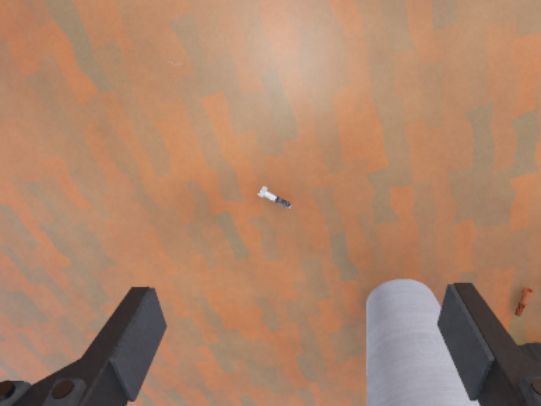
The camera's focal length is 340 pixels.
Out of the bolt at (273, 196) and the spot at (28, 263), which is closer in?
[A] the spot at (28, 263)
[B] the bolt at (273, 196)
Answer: B
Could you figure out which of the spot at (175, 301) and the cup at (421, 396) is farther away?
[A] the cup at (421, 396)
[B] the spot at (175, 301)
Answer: B
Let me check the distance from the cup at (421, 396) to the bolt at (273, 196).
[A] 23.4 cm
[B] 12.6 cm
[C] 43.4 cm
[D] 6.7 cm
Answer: B
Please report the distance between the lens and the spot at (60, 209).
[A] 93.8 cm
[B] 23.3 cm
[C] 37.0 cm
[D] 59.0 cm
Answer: B
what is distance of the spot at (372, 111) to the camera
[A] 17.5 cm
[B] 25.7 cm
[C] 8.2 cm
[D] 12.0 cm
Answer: A
